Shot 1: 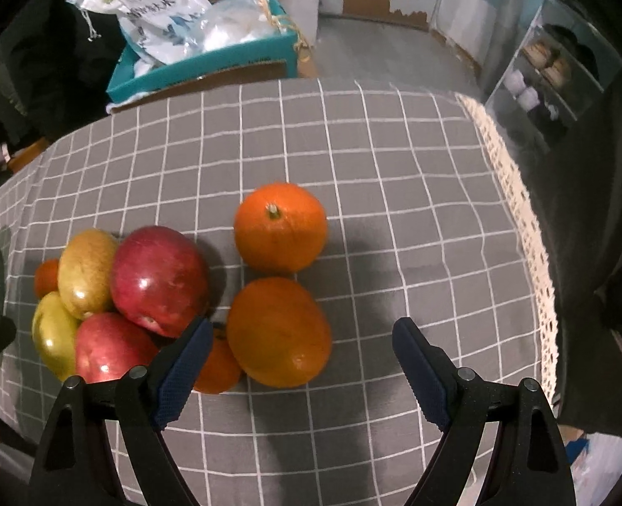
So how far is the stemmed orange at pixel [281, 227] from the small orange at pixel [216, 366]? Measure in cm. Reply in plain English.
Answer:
Roughly 9.2 cm.
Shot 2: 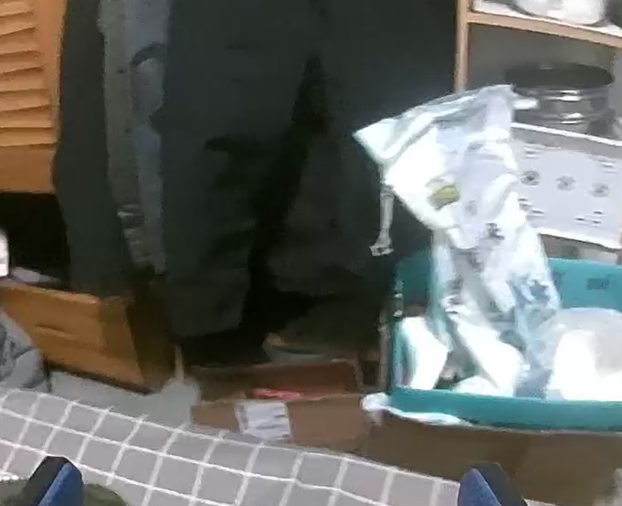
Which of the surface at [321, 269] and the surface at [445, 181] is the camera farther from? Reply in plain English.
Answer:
Looks like the surface at [321, 269].
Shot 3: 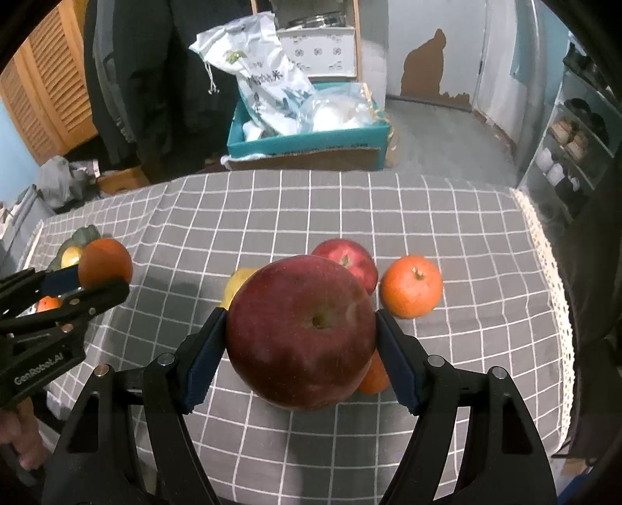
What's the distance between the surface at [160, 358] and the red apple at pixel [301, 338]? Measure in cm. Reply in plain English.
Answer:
It comes to 5.2 cm.
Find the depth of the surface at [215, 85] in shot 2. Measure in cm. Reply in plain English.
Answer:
59.6 cm.
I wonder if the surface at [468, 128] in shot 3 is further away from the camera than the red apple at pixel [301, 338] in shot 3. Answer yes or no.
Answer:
Yes
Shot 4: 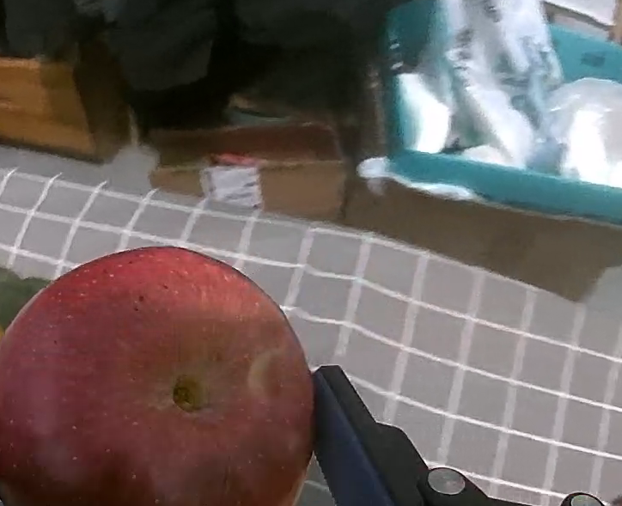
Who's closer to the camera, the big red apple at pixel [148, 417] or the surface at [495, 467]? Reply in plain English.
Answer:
The big red apple at pixel [148, 417] sits closer.
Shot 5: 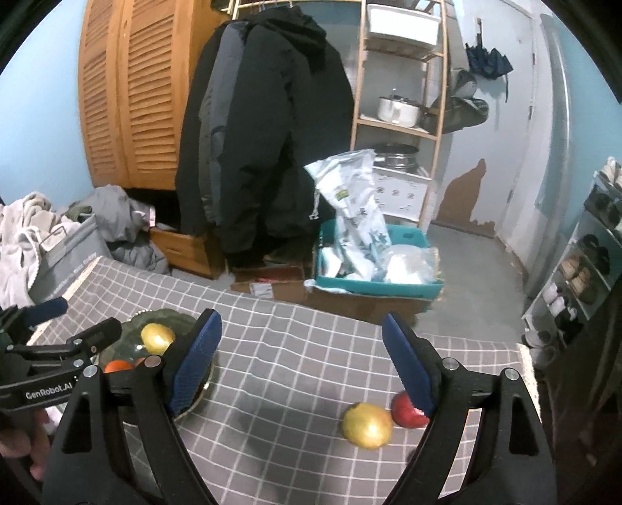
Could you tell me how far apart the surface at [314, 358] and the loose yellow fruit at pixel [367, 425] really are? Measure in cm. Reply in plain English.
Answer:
That's roughly 16.1 cm.
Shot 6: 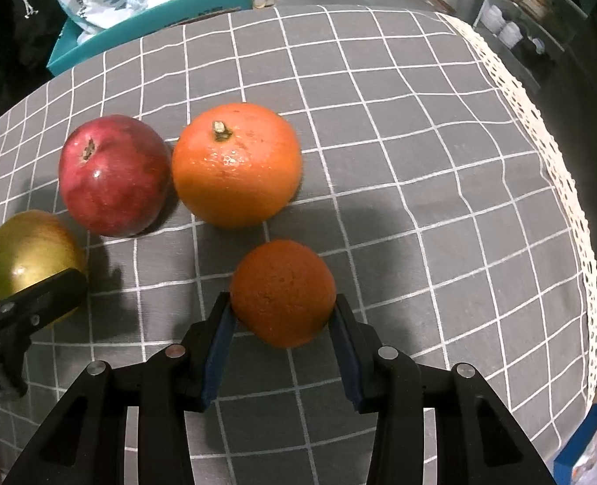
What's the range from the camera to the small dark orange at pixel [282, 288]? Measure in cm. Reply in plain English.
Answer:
Close to 9.6 cm.
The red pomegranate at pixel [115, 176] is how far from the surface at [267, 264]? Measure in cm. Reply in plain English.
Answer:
About 7.9 cm, straight-line.
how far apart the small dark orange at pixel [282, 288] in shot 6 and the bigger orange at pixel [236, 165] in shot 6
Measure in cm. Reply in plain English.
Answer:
Roughly 5.1 cm in a straight line.
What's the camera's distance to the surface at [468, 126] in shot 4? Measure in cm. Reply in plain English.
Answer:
Approximately 54.0 cm.
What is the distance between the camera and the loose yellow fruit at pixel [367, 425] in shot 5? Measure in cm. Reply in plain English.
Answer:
25.3 cm or so.
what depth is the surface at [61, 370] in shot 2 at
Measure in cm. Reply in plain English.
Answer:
About 109.4 cm from the camera.
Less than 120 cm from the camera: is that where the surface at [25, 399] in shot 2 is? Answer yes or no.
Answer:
Yes
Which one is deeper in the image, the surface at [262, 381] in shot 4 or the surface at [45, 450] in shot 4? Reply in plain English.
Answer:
The surface at [262, 381] in shot 4 is further away.
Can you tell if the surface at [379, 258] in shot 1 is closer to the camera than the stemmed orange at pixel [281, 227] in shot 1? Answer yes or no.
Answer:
No
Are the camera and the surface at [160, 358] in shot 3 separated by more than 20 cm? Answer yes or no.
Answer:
No
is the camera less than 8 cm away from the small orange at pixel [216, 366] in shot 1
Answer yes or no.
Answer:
No
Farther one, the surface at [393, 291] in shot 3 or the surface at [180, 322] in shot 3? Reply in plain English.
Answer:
Probably the surface at [180, 322] in shot 3.
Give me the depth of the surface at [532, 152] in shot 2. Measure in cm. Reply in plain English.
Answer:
It's roughly 75.4 cm from the lens.
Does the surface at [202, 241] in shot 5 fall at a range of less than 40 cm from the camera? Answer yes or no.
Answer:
No
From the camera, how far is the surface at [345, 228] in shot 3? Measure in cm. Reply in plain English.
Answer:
About 29.6 cm from the camera.
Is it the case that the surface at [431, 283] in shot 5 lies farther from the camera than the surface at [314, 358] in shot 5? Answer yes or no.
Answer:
Yes
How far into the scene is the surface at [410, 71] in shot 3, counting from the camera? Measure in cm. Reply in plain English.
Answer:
Its depth is about 110.2 cm.
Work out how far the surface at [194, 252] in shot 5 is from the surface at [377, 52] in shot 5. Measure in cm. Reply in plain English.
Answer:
It comes to 117.1 cm.
